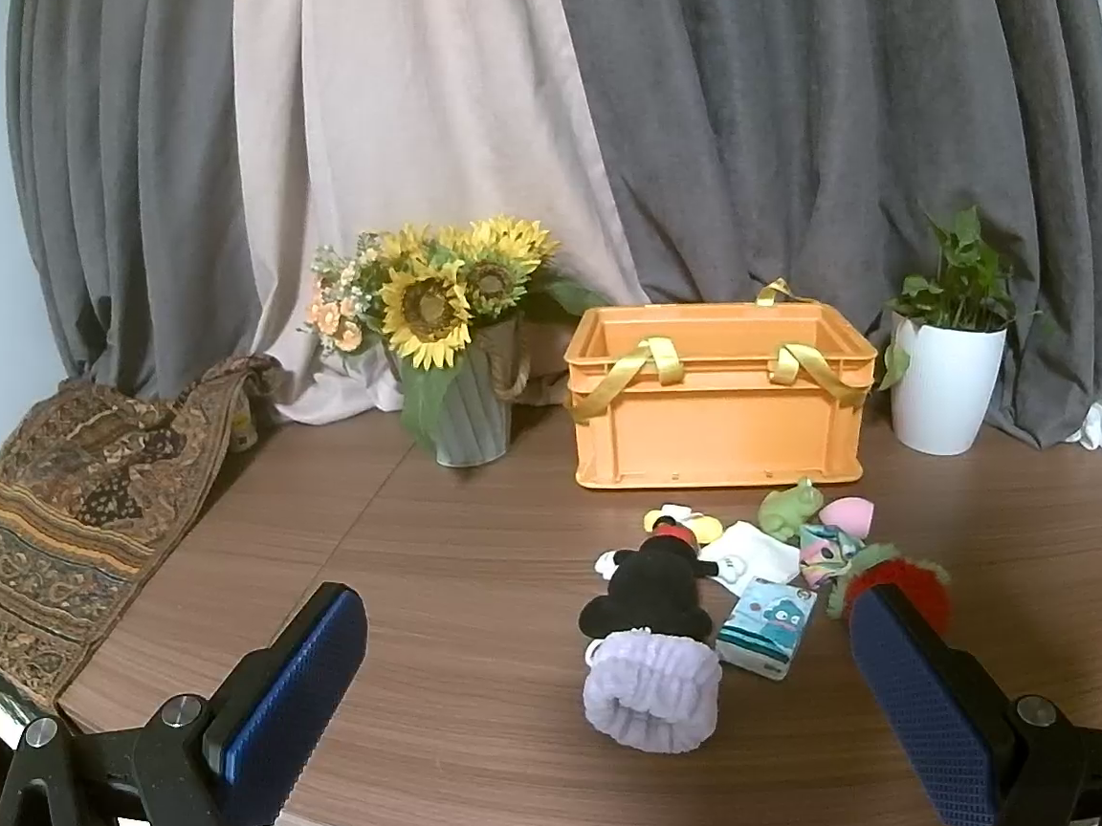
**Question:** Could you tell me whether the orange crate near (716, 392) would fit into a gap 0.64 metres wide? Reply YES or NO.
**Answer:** YES

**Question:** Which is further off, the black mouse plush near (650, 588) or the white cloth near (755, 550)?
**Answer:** The white cloth

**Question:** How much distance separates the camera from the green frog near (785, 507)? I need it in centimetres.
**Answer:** 49.9 centimetres

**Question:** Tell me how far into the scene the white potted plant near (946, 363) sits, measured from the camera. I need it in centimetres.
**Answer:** 54.7 centimetres

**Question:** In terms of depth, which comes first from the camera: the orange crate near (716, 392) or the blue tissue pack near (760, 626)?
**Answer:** The blue tissue pack

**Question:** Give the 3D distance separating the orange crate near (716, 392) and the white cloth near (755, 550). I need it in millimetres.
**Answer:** 149 millimetres

